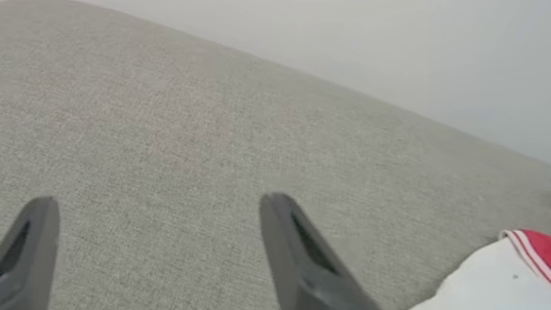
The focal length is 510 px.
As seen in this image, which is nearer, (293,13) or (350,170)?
(350,170)

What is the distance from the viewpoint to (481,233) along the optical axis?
1.196 feet

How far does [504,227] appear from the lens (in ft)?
1.252

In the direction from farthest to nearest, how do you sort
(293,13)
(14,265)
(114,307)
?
(293,13)
(114,307)
(14,265)

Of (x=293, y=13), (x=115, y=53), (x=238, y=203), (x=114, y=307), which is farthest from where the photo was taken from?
(x=293, y=13)

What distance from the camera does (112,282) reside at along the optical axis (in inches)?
9.14

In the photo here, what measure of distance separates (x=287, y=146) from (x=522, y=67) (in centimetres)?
44.1

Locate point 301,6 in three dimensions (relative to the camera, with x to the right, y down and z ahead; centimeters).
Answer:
(3.1, -18.6, 65.1)

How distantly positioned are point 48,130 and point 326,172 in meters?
0.187

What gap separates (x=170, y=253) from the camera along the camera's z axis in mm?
258

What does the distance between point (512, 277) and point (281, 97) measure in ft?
0.693

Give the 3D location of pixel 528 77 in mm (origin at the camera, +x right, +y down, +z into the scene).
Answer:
(307, -96, 695)

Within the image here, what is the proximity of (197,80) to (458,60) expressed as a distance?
396mm

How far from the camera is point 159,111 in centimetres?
35.5

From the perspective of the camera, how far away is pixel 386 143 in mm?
429

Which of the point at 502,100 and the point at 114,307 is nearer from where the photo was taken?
the point at 114,307

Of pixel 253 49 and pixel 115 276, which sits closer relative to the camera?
pixel 115 276

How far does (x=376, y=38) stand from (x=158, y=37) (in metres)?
0.303

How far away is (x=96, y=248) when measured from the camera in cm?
24.2

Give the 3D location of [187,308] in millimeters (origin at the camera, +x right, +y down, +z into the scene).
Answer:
(-41, 73, 238)

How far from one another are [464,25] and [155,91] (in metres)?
0.437

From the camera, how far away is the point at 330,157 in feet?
1.242

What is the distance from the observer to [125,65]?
40.2 cm
